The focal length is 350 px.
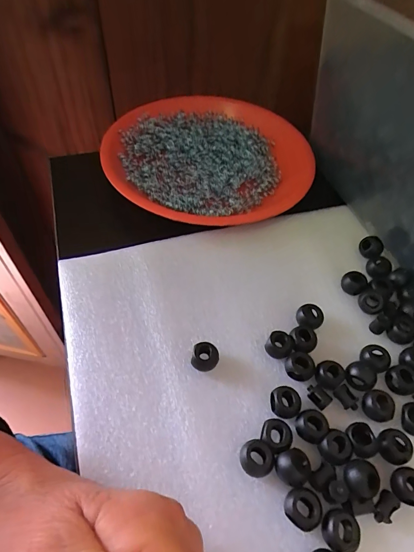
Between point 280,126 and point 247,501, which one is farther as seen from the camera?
point 280,126

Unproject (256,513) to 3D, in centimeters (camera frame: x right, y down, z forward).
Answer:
(2.5, 12.0, 17.8)

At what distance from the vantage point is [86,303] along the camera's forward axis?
24.5 cm

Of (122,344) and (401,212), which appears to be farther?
(401,212)

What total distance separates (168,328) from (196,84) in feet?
1.062

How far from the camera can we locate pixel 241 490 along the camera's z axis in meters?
0.183

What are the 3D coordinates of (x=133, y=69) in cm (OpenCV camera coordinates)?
(-7.8, -22.0, 37.6)

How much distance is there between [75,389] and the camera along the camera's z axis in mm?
208

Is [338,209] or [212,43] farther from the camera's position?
[212,43]

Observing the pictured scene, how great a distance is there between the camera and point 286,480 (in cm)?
17.9

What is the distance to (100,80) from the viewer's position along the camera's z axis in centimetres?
37.2

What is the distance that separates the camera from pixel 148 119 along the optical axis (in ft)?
1.159

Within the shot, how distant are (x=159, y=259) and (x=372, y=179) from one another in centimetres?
18.0

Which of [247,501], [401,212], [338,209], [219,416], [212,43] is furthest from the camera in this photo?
[212,43]

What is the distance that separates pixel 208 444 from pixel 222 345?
0.198ft

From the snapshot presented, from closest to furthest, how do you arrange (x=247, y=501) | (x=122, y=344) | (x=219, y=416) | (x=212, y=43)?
(x=247, y=501)
(x=219, y=416)
(x=122, y=344)
(x=212, y=43)

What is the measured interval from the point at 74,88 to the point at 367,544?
47.5 centimetres

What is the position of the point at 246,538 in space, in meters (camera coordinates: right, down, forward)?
(0.019, 0.128, 0.172)

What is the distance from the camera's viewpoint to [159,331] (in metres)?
0.235

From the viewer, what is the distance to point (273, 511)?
0.179m

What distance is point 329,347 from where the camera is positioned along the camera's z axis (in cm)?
23.4

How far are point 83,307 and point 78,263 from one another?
0.138ft

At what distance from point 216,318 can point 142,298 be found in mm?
54
